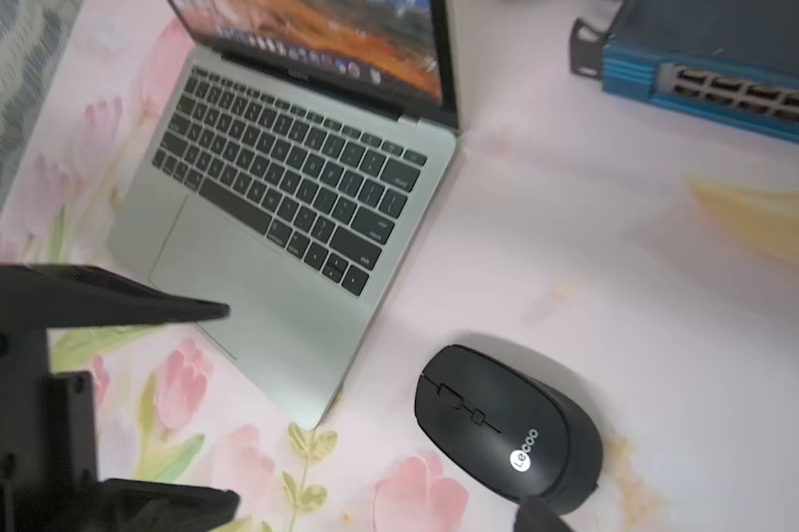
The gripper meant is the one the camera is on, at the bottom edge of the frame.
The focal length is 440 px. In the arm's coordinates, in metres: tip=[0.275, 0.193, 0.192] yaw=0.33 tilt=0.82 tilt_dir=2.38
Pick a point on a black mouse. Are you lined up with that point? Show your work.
Black mouse: at (504, 425)
Going straight down, the gripper lands at: (475, 446)
Error right in the picture ≈ 0.015 m
Error up in the picture ≈ 0.011 m
Picture right, in the arm's axes = (cos(yaw), sin(yaw)) = (cos(0.33), sin(0.33)) = (0.946, 0.324)
Picture up, in the arm's axes = (-sin(yaw), cos(yaw)) = (-0.324, 0.946)
Move = error right × picture right + error up × picture up = 0.015 × (0.946, 0.324) + 0.011 × (-0.324, 0.946) = (0.011, 0.015) m
Goal = tip + move = (0.275, 0.193) + (0.011, 0.015) = (0.286, 0.208) m
Length of the move = √(0.011² + 0.015²) = 0.019 m
Lined up (within 0.02 m)? 0.019 < 0.02, so yes
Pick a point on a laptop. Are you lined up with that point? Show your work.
Laptop: at (299, 154)
Going straight down, the gripper lands at: (475, 446)
Error right in the picture ≈ -0.127 m
Error up in the picture ≈ 0.197 m
Picture right, in the arm's axes = (cos(yaw), sin(yaw)) = (cos(0.33), sin(0.33)) = (0.946, 0.324)
Picture up, in the arm's axes = (-sin(yaw), cos(yaw)) = (-0.324, 0.946)
Move = error right × picture right + error up × picture up = -0.127 × (0.946, 0.324) + 0.197 × (-0.324, 0.946) = (-0.184, 0.145) m
Goal = tip + move = (0.275, 0.193) + (-0.184, 0.145) = (0.091, 0.338) m
Length of the move = √((-0.184)² + 0.145²) = 0.234 m
Lined up (within 0.02 m)? 0.234 ≥ 0.02, so no
